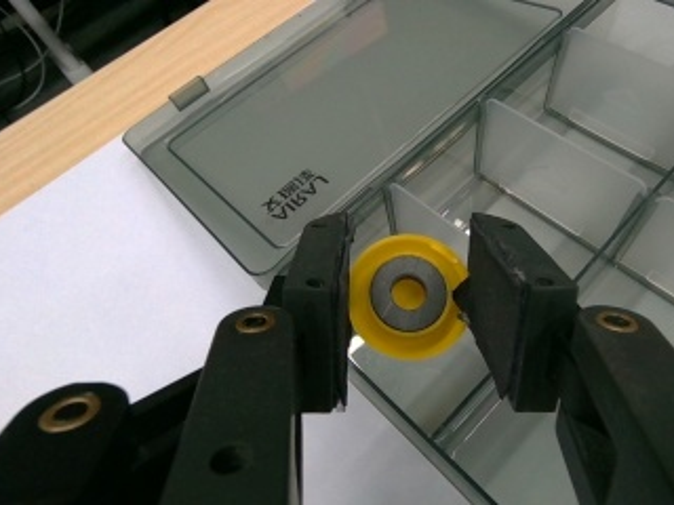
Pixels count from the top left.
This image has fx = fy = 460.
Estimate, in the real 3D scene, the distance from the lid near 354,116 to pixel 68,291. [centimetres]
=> ~15.1 cm.
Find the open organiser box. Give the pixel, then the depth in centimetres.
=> 605,190, 14.1 cm
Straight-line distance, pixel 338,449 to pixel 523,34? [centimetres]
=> ~21.3 cm.
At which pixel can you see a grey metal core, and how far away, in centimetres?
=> 409,297, 9.4 cm
